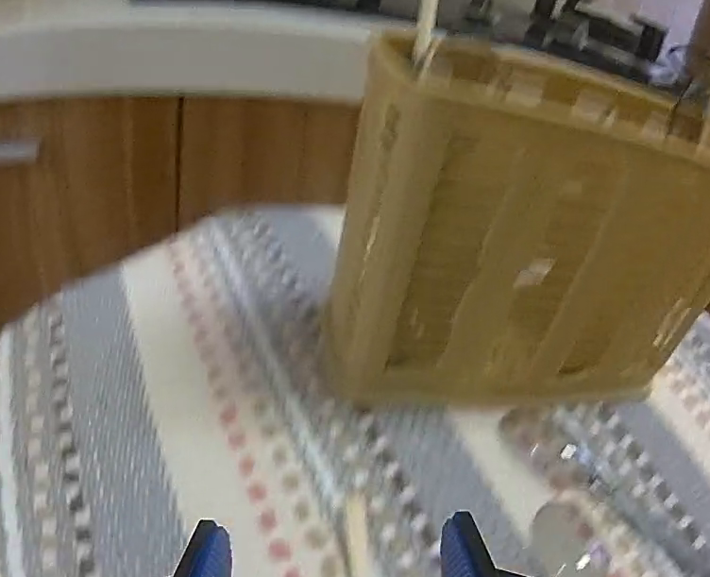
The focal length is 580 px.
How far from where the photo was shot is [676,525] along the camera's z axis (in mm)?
227

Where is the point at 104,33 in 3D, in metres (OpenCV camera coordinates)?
(-0.158, -0.172, 0.328)

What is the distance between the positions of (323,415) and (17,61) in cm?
30.8

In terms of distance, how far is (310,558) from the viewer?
0.628 ft

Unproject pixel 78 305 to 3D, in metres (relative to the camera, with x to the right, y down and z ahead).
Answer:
(-0.140, 0.005, 0.274)

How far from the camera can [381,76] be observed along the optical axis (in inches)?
7.59

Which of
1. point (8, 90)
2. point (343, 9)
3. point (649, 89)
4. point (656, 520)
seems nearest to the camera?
point (656, 520)

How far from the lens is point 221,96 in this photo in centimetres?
38.6

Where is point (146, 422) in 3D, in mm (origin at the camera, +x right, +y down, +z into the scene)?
(-87, 54, 226)

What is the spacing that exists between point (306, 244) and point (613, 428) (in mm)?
201

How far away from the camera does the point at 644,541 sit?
8.58 inches

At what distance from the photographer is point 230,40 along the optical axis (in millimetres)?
351

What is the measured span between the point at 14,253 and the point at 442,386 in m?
0.366

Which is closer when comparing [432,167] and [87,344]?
[432,167]

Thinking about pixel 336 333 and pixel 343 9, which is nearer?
pixel 336 333

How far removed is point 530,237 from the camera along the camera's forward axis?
0.207m

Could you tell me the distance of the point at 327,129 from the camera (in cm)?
42.0

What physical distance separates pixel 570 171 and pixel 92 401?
0.689ft

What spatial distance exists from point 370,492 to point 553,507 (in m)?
0.081

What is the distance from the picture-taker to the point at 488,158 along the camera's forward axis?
0.603 feet

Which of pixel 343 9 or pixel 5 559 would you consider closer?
pixel 5 559

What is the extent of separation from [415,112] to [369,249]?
0.060m

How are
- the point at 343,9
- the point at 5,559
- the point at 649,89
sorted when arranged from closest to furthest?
the point at 5,559
the point at 343,9
the point at 649,89
